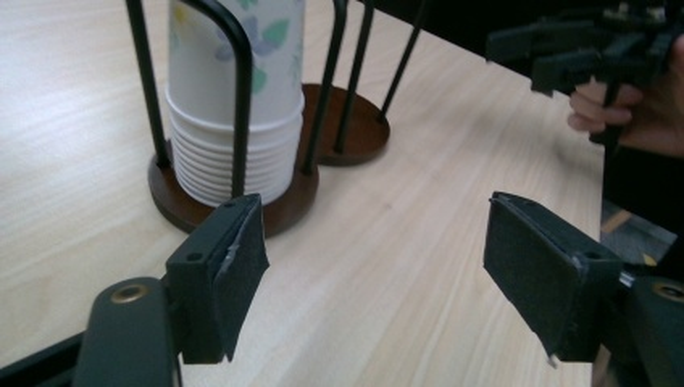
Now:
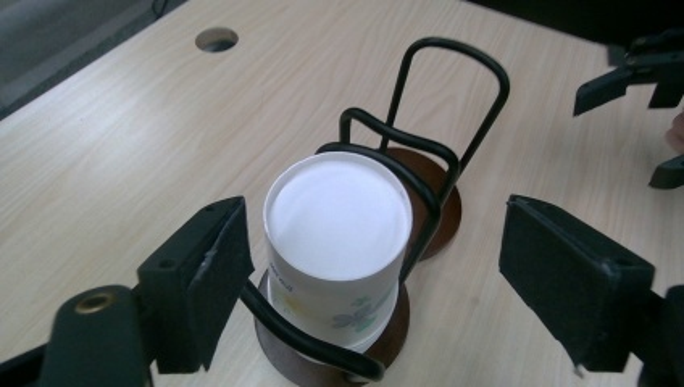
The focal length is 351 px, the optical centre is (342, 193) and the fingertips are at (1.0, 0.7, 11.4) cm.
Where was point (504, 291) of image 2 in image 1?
[419, 205]
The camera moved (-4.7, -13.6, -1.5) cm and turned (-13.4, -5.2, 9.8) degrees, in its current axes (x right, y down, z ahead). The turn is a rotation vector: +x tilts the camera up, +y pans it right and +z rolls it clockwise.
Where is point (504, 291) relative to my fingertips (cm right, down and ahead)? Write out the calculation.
Match in image 1: (419, 205)
Lens distortion: small
With the camera's turn undone = (419, 205) rotated by (13.4, 5.2, -9.8) degrees = (449, 105)
Parallax in y = 105 - 291 = -186 px
Pixels from centre = 105 - 193 = -88 px
Depth = (focal length * move down - pixels from centre * move ahead) / parallax = (351 * (-13.6) - (-88) * (-1.5)) / (-186) = (-4773.6 - 132) / (-186) = -4905.6 / (-186) = 26.4 cm
Right of the camera = (x - centre x) * depth / focal length = (504 - 342) * 26.4 / 351 = 12.2 cm
Down from the camera = (y - centre y) * depth / focal length = (291 - 193) * 26.4 / 351 = 7.4 cm
From the fingertips = (right, down, depth) - fingertips = (12.2, 7.4, 26.4) - (1.0, 0.7, 11.4) = (11.2, 6.7, 15.0) cm
If I closed now, would that point be between the fingertips? no
